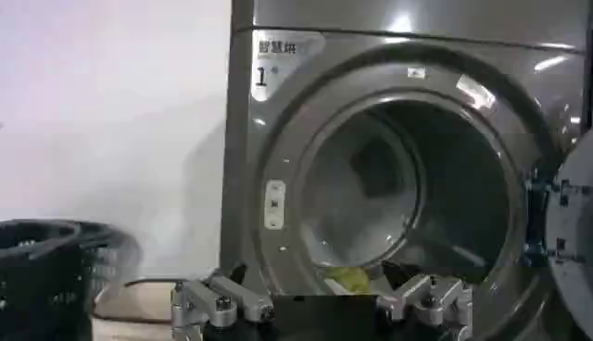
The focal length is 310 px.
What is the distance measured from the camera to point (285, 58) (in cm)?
23.2

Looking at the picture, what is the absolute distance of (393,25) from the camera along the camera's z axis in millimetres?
238

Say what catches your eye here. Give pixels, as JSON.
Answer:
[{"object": "yellow scrap", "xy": [350, 276]}]

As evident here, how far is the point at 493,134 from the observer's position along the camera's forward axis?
249mm

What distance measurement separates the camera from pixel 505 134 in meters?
0.25

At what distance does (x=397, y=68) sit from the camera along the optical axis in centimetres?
24.5

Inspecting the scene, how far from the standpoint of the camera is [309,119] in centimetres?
23.8

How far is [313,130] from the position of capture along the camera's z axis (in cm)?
23.9

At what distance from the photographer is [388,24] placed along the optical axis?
23.8 cm
